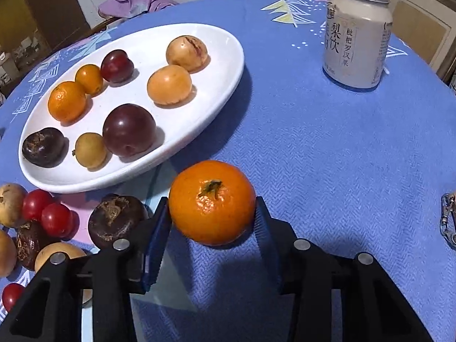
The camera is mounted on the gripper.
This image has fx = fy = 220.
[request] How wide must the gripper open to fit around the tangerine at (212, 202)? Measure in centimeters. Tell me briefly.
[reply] The breadth of the tangerine at (212, 202) is about 4.4 cm.
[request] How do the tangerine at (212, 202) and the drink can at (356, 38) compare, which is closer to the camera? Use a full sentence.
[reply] Of the tangerine at (212, 202) and the drink can at (356, 38), the one in front from the camera's view is the tangerine.
